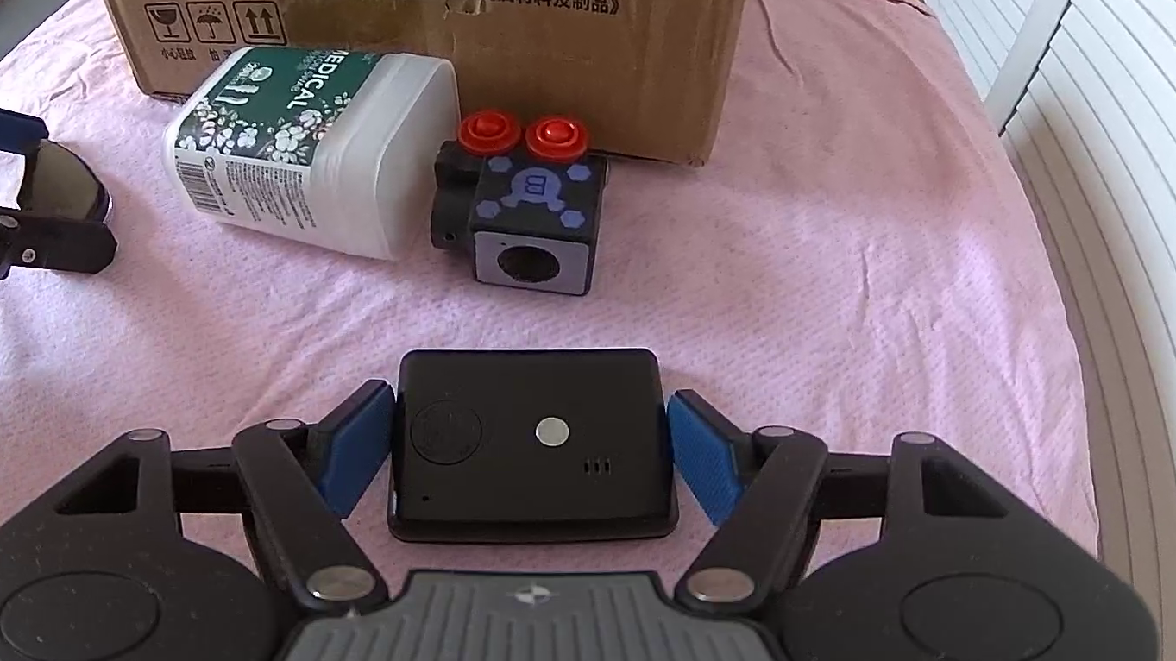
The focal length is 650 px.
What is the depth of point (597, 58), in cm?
19.1
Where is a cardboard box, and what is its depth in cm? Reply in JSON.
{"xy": [613, 40], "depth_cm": 18.6}
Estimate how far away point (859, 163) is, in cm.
23.4
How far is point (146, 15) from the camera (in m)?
0.214
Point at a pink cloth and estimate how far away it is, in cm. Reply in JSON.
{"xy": [848, 277], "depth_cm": 19.7}
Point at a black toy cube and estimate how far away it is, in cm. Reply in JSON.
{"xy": [527, 215], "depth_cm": 17.5}
